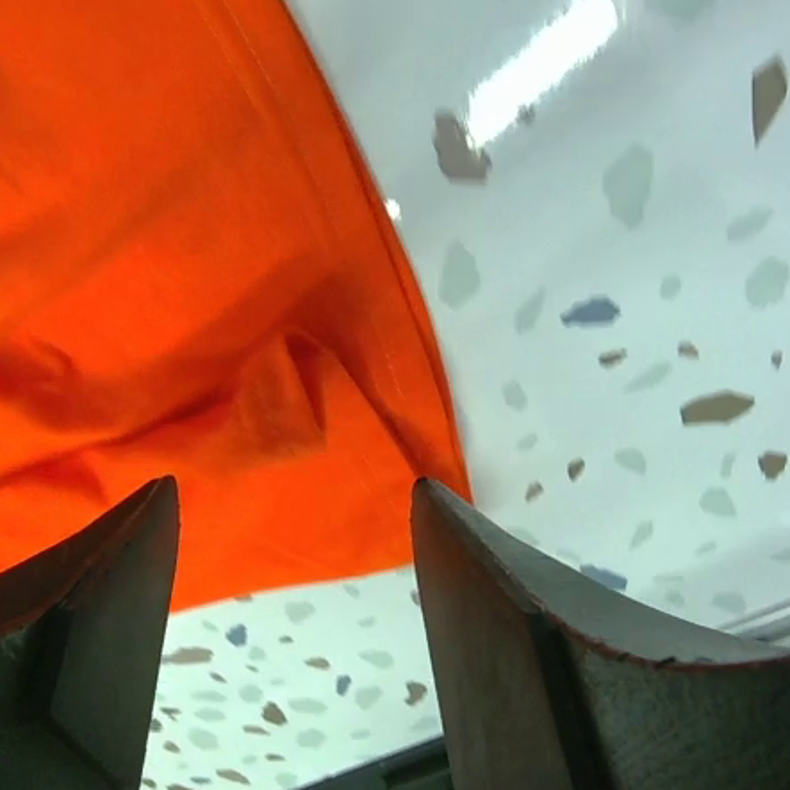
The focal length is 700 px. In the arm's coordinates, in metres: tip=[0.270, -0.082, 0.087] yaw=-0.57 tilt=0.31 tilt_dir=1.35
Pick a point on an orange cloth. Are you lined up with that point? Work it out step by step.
Orange cloth: pixel (57, 250)
Where the gripper would land: (320, 342)
Error right in the picture ≈ -0.076 m
Error up in the picture ≈ 0.024 m
Picture right, in the arm's axes = (cos(yaw), sin(yaw)) = (cos(-0.57), sin(-0.57)) = (0.842, -0.540)
Picture up, in the arm's axes = (-sin(yaw), cos(yaw)) = (0.540, 0.842)
Move = error right × picture right + error up × picture up = -0.076 × (0.842, -0.540) + 0.024 × (0.540, 0.842) = (-0.051, 0.061) m
Target = tip + move = (0.270, -0.082) + (-0.051, 0.061) = (0.219, -0.021) m
Distance to move = √((-0.051)² + 0.061²) = 0.080 m
Lined up (within 0.02 m)? 0.080 ≥ 0.02, so no
